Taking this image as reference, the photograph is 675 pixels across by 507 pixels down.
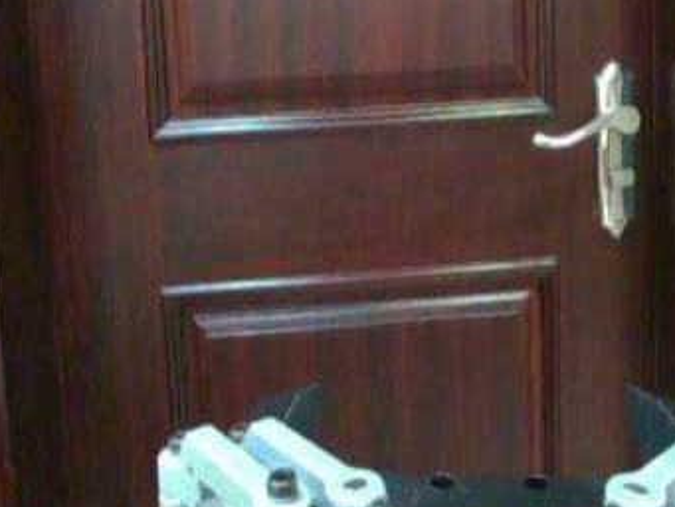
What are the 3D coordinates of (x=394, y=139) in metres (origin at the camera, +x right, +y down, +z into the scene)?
(0.063, -0.092, 0.688)

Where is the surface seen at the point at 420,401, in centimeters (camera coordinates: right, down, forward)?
(9.5, 12.2, 72.4)

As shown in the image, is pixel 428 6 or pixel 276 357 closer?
pixel 428 6

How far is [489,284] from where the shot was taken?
27.44 inches

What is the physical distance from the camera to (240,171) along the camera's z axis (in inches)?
27.89

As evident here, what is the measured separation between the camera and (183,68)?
0.702 metres

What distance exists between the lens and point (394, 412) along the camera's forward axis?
72.8 centimetres

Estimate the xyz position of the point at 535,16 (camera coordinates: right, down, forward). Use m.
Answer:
(0.212, -0.191, 0.659)

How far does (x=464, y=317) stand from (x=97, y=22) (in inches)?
17.63

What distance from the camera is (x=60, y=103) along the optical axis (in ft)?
2.349

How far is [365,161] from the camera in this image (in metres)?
0.694

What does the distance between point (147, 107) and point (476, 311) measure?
15.13 inches

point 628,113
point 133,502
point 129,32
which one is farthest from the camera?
point 133,502

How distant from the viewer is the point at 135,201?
28.47 inches

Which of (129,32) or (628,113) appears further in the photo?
(129,32)

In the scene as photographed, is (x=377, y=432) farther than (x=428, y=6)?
Yes

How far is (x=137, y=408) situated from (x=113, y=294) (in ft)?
0.319

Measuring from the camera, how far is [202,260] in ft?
2.377

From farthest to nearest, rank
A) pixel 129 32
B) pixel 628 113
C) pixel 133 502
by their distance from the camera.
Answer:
1. pixel 133 502
2. pixel 129 32
3. pixel 628 113

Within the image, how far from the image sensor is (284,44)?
2.269 ft

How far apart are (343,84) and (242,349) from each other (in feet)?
0.792

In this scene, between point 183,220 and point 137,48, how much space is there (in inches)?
5.56

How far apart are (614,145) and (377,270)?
0.902 ft
